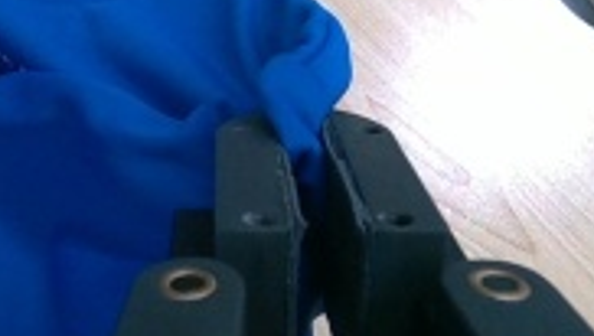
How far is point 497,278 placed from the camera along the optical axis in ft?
0.241

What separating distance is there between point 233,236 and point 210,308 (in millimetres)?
12

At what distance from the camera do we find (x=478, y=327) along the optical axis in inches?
2.58

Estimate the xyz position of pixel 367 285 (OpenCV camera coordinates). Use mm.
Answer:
(7, 13, 79)

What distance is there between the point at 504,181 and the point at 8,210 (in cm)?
14.3

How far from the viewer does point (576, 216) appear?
0.220 m

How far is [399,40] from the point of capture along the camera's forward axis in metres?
0.221

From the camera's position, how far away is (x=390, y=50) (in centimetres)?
21.7

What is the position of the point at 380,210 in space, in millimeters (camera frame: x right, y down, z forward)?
(9, 5, 81)

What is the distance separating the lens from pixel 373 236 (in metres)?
0.078

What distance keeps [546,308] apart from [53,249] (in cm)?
8.6

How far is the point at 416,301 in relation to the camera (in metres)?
0.079

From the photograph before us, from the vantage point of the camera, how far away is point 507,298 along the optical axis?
0.229 feet

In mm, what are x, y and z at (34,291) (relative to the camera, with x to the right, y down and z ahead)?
(-45, 21, 118)

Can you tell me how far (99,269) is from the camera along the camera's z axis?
4.88 inches
